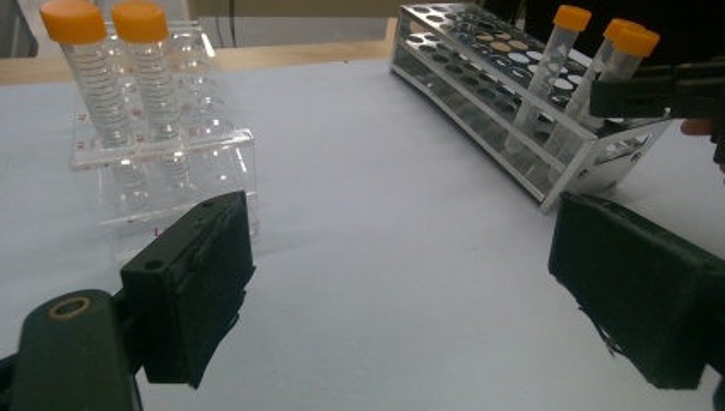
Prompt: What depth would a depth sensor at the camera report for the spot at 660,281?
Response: roughly 6.9 cm

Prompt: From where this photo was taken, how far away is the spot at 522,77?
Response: roughly 29.6 cm

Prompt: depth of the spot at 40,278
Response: roughly 19.4 cm

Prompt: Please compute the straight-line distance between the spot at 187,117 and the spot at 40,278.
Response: roughly 11.4 cm

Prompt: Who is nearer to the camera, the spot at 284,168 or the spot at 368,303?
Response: the spot at 368,303

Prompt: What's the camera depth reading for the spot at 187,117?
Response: roughly 19.8 cm

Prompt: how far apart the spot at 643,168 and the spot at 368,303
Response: roughly 32.7 cm

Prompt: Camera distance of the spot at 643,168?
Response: roughly 36.3 cm

